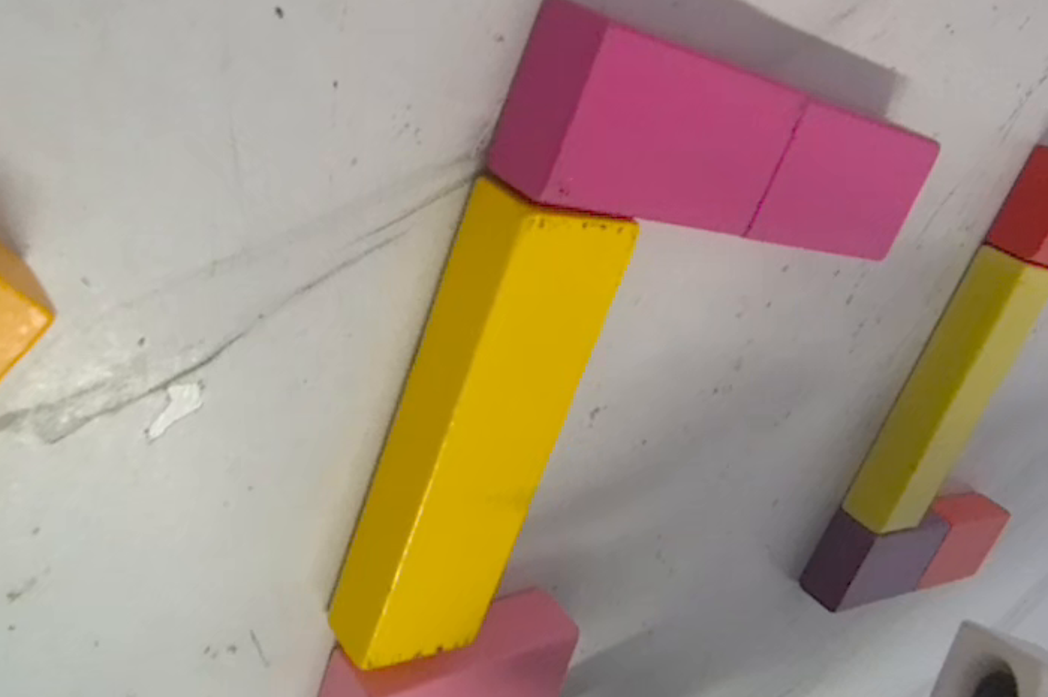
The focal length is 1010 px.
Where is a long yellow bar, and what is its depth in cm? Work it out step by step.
Pixel: (999, 298)
Edge pixels: (870, 530), (1022, 260)
Apparent size = sqrt((1022 - 870)^2 + (530 - 260)^2) = 310 px
Physical size ≈ 8.8 cm
Distance from the camera = focal length * physical size / apparent size = 1010 * 8.8 / 310 = 28.7 cm
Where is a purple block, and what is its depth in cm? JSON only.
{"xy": [640, 129], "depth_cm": 16.3}
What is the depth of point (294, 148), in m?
0.145
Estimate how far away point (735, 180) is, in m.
0.183
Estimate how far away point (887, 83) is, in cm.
22.6
